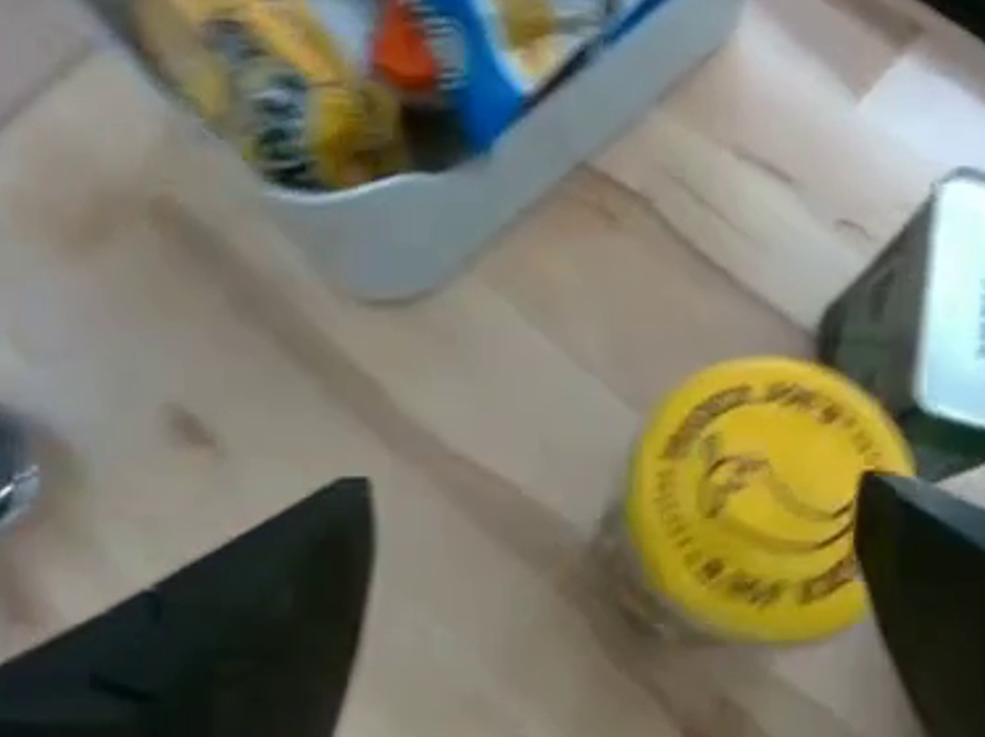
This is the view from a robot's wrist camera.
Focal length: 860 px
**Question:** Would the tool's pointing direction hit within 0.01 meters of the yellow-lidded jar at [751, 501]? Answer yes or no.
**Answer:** no

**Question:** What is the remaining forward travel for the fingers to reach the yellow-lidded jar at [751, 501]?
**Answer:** 2.8 centimeters more.

